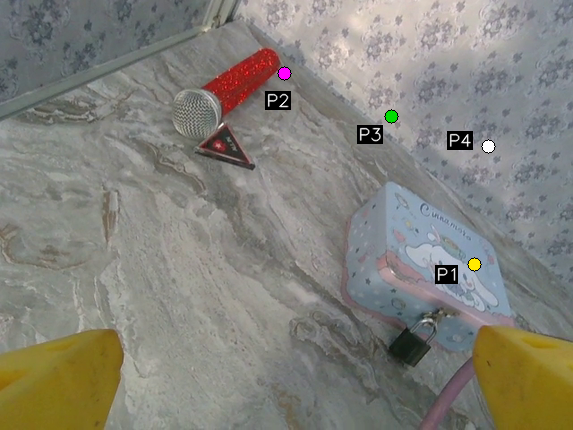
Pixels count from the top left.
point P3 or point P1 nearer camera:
Point P1
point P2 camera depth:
56.8 cm
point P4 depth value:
61.7 cm
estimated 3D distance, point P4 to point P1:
32.0 cm
